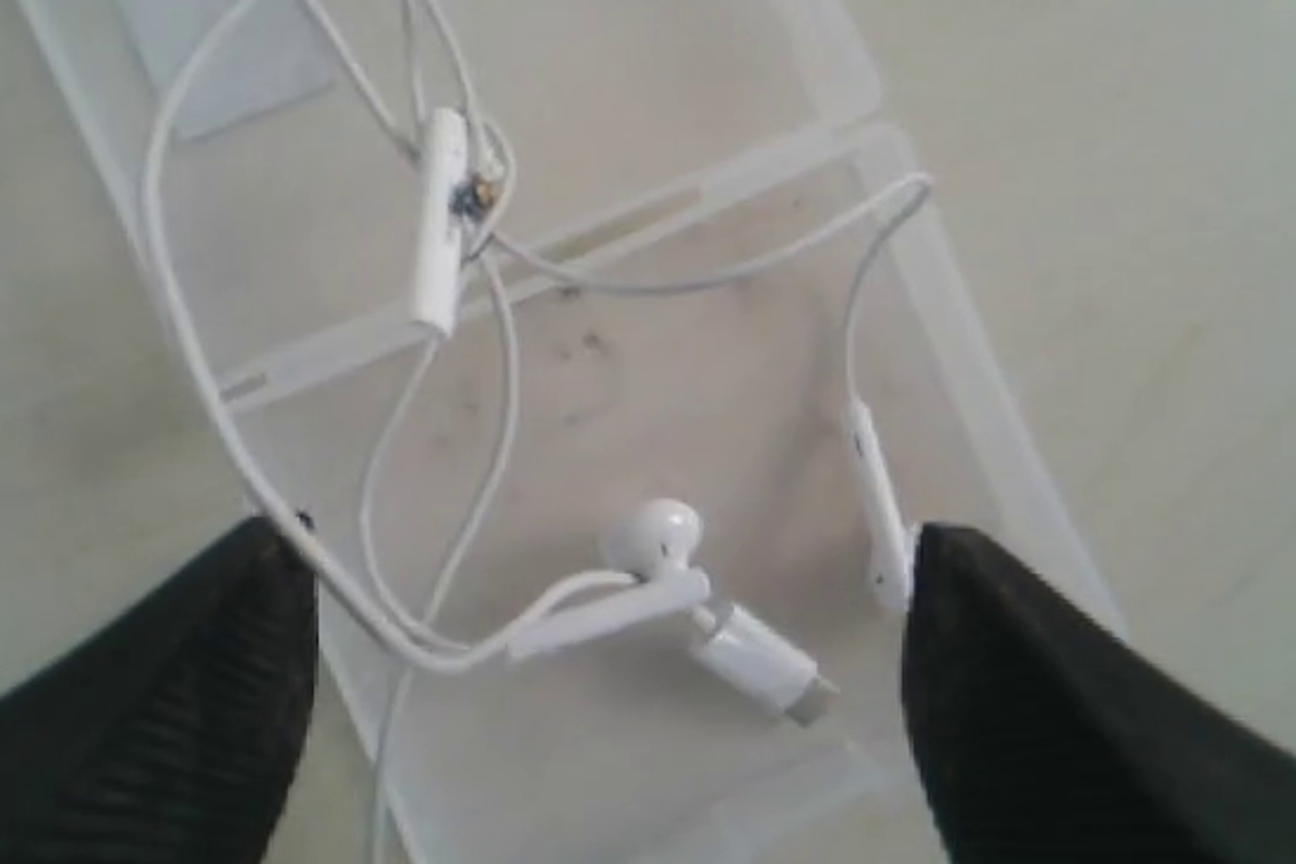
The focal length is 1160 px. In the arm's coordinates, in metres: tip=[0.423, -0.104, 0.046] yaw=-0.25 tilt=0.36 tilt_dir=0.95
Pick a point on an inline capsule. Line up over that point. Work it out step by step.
Inline capsule: at (437, 216)
Where the gripper would land: (570, 486)
Error right in the picture: about -0.020 m
Error up in the picture: about 0.042 m
Picture right, in the arm's axes = (cos(yaw), sin(yaw)) = (cos(-0.25), sin(-0.25)) = (0.969, -0.247)
Picture up, in the arm's axes = (-sin(yaw), cos(yaw)) = (0.247, 0.969)
Move = error right * picture right + error up * picture up = -0.020 * (0.969, -0.247) + 0.042 * (0.247, 0.969) = (-0.009, 0.046) m
Target = tip + move = (0.423, -0.104) + (-0.009, 0.046) = (0.414, -0.058) m
Distance to move = sqrt((-0.009)^2 + 0.046^2) = 0.047 m
Lined up to begin with (within 0.02 m)? 0.047 >= 0.02, so no
